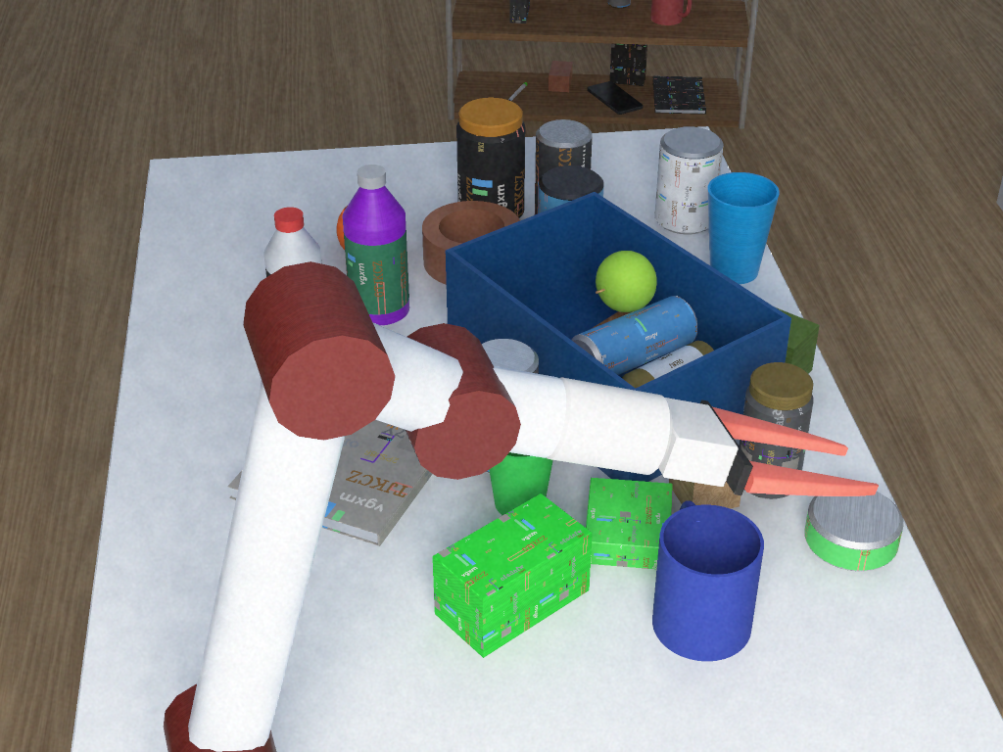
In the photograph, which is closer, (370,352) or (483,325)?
(370,352)

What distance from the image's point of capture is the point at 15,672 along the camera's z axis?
6.975ft

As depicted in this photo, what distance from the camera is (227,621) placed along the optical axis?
0.912m

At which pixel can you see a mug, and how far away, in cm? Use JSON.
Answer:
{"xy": [703, 600], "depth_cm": 119.6}

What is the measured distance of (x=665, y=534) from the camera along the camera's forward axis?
1.231 meters

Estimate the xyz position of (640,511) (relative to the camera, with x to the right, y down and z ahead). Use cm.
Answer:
(12.7, 12.4, 134.6)

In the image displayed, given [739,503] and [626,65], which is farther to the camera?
[626,65]

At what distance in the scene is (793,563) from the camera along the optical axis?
1.332m

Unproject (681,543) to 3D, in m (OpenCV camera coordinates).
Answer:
(0.154, 0.144, 1.263)

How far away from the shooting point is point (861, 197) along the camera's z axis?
3.189 m

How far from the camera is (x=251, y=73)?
3666mm

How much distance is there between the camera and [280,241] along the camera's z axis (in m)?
1.529

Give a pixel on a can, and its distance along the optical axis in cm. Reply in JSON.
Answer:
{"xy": [687, 178], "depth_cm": 172.5}

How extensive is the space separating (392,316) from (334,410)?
81.5 centimetres

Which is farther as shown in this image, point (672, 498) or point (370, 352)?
point (672, 498)

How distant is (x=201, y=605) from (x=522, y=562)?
29.0 cm

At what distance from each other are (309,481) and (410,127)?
8.756 ft

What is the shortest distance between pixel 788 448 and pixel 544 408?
0.473 metres

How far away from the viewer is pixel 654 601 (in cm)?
125.4
